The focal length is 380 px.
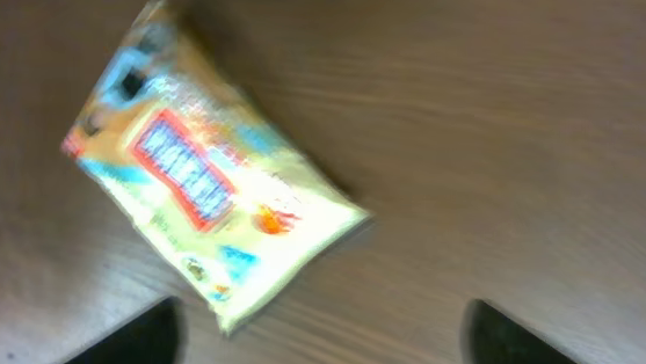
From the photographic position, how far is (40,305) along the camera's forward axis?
374mm

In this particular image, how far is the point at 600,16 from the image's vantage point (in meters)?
0.19

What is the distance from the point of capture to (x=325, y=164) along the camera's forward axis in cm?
25.2

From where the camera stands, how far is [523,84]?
0.21 meters

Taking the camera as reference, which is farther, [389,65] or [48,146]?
[48,146]

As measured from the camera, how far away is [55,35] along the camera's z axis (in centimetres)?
34.4

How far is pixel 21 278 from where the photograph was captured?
0.38m

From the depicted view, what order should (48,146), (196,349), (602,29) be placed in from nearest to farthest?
1. (602,29)
2. (196,349)
3. (48,146)

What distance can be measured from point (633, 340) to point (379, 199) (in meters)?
0.15

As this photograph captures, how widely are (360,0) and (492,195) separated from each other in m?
0.14

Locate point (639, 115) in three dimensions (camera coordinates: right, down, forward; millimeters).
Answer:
(160, -34, 188)

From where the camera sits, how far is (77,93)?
33.7 centimetres

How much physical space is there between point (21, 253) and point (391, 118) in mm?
395

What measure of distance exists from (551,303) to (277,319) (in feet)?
0.57

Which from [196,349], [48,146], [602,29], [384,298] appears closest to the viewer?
[602,29]

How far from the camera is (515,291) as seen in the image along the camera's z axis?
21.3 centimetres

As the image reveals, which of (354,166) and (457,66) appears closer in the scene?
(457,66)

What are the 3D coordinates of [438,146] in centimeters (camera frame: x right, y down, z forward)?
(6.9, -2.1, 22.5)

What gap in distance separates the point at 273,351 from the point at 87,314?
197 millimetres

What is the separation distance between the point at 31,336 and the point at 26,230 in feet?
0.36

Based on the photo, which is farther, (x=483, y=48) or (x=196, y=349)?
(x=196, y=349)

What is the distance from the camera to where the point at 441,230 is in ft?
0.74

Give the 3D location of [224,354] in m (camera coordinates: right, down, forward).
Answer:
(-0.077, 0.134, 0.292)
